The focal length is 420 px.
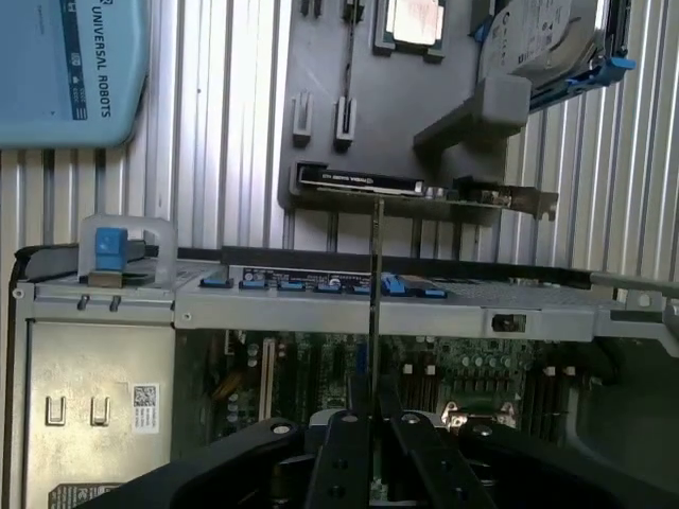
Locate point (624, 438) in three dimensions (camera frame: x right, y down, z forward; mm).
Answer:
(232, 145, 335)

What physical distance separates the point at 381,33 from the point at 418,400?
325 mm

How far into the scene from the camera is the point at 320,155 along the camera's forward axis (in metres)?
0.367

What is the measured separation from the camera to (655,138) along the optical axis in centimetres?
42.0

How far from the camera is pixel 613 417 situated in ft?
1.141

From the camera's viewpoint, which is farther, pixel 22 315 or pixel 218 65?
pixel 218 65

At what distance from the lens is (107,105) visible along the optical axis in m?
0.314

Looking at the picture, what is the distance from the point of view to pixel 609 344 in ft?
1.154

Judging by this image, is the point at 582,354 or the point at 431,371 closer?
the point at 431,371

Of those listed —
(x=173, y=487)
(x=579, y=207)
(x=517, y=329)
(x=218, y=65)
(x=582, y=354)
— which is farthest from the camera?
(x=579, y=207)

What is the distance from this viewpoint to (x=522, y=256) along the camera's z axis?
0.406 metres

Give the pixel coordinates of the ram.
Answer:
(377,298)

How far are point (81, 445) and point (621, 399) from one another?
385 mm

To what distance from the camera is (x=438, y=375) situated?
37.7 cm

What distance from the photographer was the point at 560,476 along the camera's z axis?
0.272 ft

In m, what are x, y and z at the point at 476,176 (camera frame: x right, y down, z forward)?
(0.118, -0.071, 0.356)

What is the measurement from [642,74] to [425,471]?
496 millimetres

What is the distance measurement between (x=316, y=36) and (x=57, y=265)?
10.91 inches
